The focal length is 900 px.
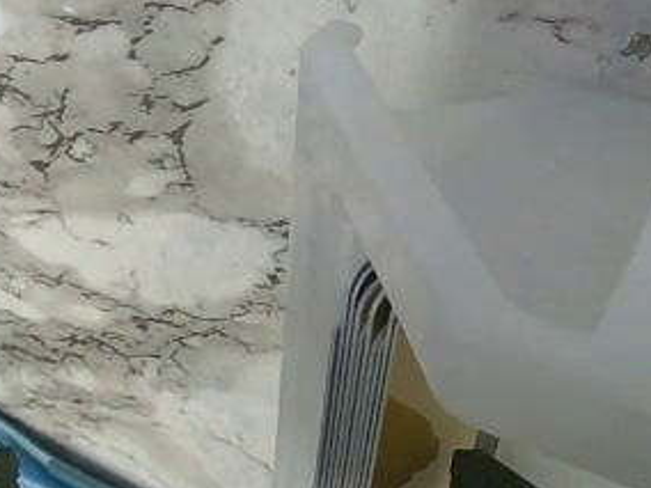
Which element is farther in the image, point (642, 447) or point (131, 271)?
point (131, 271)

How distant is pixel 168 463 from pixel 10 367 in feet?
0.18

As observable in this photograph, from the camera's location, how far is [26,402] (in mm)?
259

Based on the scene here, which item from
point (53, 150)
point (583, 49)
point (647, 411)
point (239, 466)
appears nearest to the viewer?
point (647, 411)

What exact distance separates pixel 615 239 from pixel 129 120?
0.11 meters

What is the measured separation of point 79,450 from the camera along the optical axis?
0.26 m

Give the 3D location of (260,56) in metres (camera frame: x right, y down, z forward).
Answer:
(-0.012, -0.033, 0.165)

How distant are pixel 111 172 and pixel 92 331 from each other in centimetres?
5.0

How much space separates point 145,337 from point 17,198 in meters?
0.04

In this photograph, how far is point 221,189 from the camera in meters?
0.18

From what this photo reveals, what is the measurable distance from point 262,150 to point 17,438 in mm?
139

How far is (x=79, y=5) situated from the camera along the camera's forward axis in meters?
0.18

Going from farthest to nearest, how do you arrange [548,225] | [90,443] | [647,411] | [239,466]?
[90,443] > [239,466] > [548,225] > [647,411]

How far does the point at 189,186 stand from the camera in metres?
0.19

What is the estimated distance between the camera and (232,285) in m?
0.20

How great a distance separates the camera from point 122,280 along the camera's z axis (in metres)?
0.21

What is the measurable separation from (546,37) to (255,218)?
0.07 m

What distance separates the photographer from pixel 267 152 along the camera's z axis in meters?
0.17

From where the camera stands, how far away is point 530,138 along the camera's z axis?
125 millimetres

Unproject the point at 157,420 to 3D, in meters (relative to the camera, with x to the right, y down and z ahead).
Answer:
(-0.045, 0.047, 0.234)

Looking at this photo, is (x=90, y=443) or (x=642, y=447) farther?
(x=90, y=443)

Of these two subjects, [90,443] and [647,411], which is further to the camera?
[90,443]

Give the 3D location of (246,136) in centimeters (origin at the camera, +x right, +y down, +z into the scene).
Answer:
(-1.5, -2.0, 17.5)
